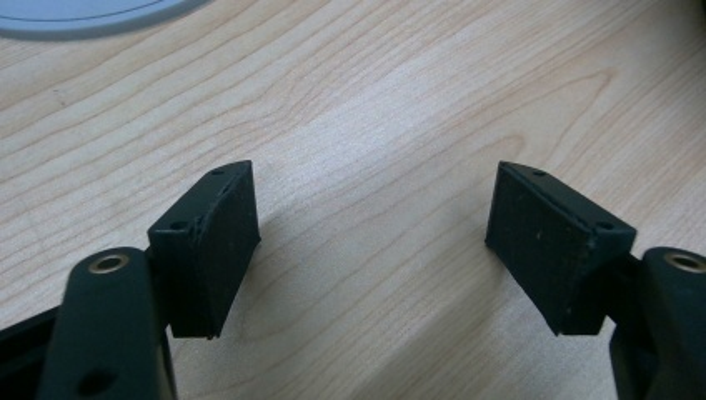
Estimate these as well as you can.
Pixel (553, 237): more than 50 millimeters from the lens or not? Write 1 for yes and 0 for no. 1
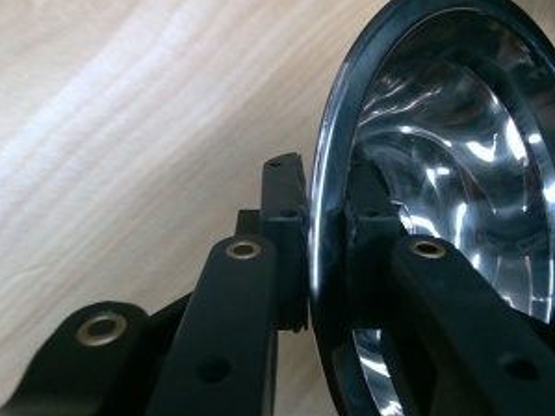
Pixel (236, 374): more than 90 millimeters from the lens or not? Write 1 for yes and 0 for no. 0
